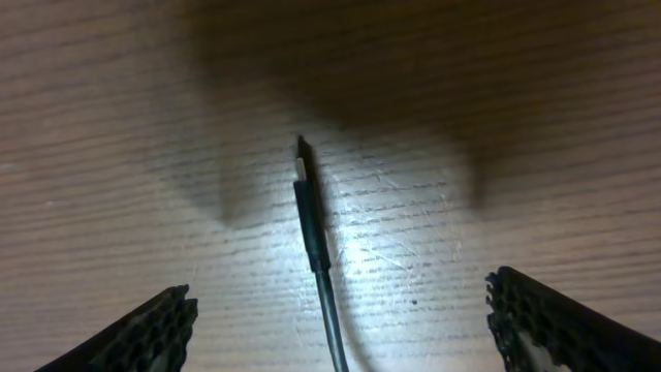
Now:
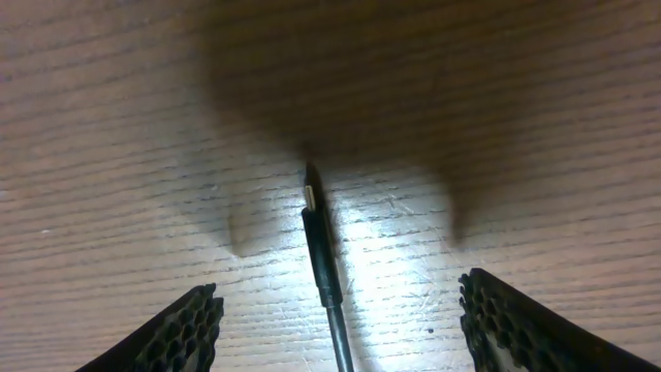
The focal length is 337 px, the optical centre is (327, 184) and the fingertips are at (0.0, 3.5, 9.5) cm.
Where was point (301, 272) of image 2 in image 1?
[293, 244]
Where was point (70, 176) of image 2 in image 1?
[75, 149]
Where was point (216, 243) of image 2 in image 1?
[212, 216]
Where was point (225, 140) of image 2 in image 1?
[222, 115]
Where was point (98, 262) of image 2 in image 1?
[100, 234]
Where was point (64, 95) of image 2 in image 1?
[73, 70]
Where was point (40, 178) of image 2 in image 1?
[46, 151]
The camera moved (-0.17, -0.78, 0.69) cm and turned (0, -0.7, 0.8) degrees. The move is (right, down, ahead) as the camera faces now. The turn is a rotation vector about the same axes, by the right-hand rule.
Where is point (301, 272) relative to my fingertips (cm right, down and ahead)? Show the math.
Same point in image 1: (293, 244)
Lens distortion: small
Corrected for the turn = (293, 244) rotated by (0, 0.7, -0.8) degrees = (298, 244)
Shift in y = 244 − 272 = -28 px
Pixels from centre = 244 − 184 = 60 px
Depth = (focal length × move down − pixels from centre × move ahead) / shift = (337 × (-0.78) − 60 × 0.69) / (-28) = (-262.86 − 41.4) / (-28) = -304.26 / (-28) = 10.9 cm
Right of the camera = (x − centre x) × depth / focal length = (301 − 327) × 10.9 / 337 = -0.8 cm
Down from the camera = (y − centre y) × depth / focal length = (272 − 184) × 10.9 / 337 = 2.8 cm
From the fingertips = (right, down, depth) − fingertips = (-0.8, 2.8, 10.9) − (0.0, 3.5, 9.5) = (-0.8, -0.7, 1.4) cm
Is that point where the fingertips would close? no
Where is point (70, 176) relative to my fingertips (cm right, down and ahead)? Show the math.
Same point in image 1: (75, 149)
Lens distortion: small
Corrected for the turn = (75, 149) rotated by (0, 0.7, -0.8) degrees = (81, 153)
Shift in y = 153 − 176 = -23 px
Pixels from centre = 153 − 184 = -31 px
Depth = (focal length × move down − pixels from centre × move ahead) / shift = (337 × (-0.78) − (-31) × 0.69) / (-23) = (-262.86 − (-21.39)) / (-23) = -241.47 / (-23) = 10.5 cm
Right of the camera = (x − centre x) × depth / focal length = (70 − 327) × 10.5 / 337 = -8.0 cm
Down from the camera = (y − centre y) × depth / focal length = (176 − 184) × 10.5 / 337 = -0.2 cm
From the fingertips = (right, down, depth) − fingertips = (-8.0, -0.2, 10.5) − (0.0, 3.5, 9.5) = (-8.0, -3.7, 1.0) cm
Is that point where the fingertips would close? no
